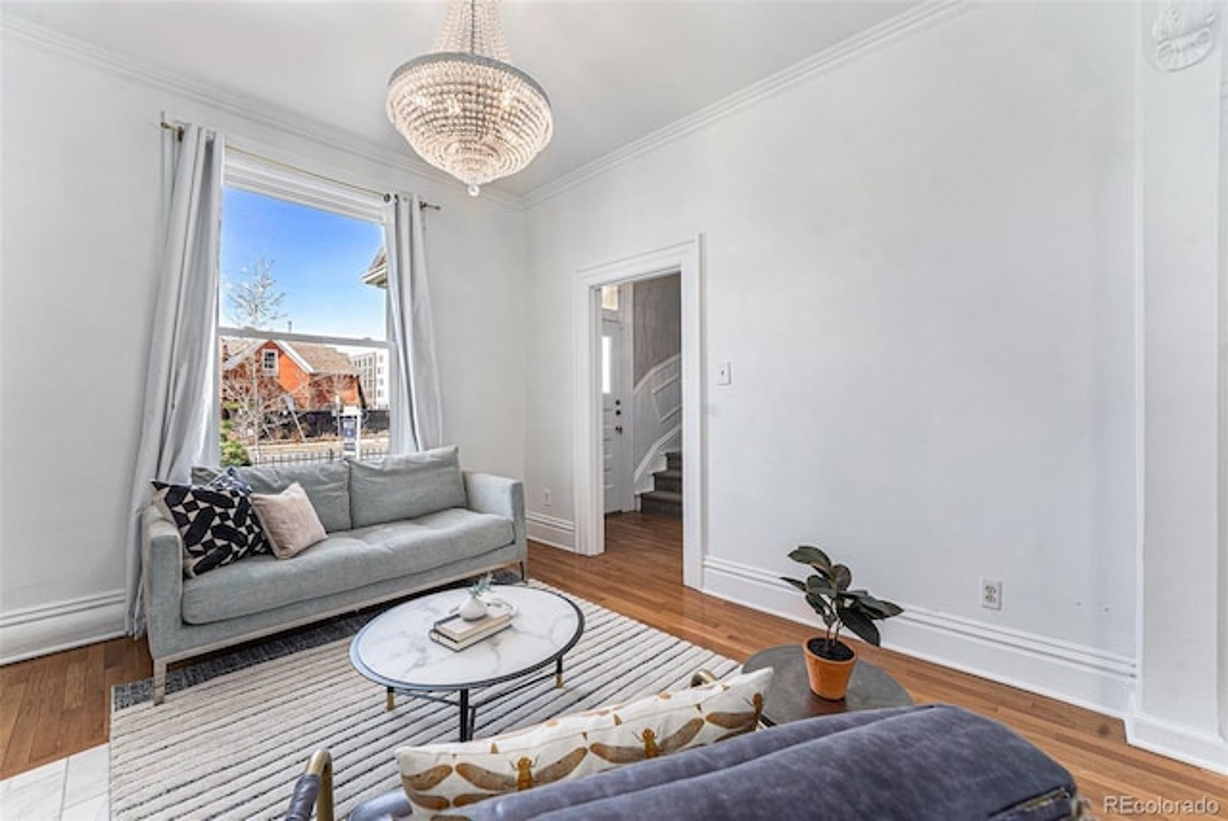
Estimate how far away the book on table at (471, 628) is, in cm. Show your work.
Opposite edges: (434, 623), (510, 624)
Physical size: about 26.6 cm
Size in the image = sqrt((510 - 434)^2 + (624 - 623)^2) = 76 px
Focal length: about 490 px
Depth = focal length * physical size / size in the image = 490 * 26.6 / 76 = 171.5 cm
